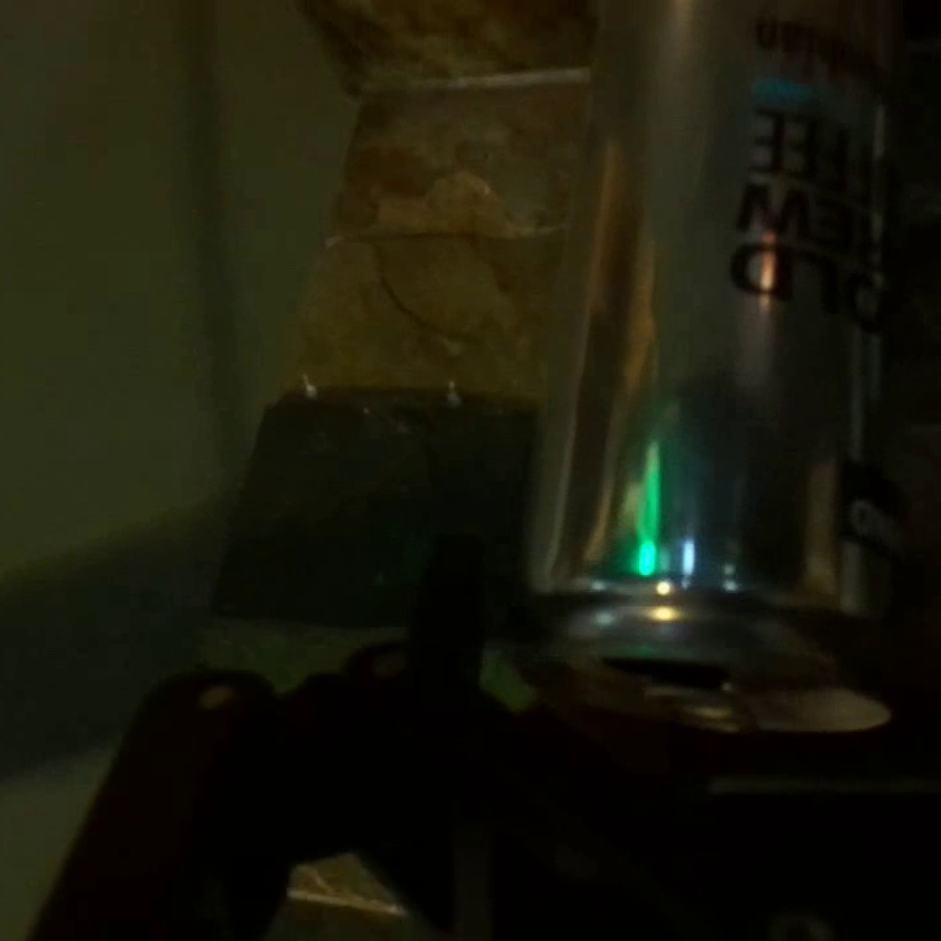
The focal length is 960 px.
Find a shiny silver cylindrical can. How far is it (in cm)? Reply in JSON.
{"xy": [719, 505], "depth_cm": 12.3}
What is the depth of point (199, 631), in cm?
21.2
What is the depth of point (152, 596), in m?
0.219
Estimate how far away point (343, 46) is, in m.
0.248
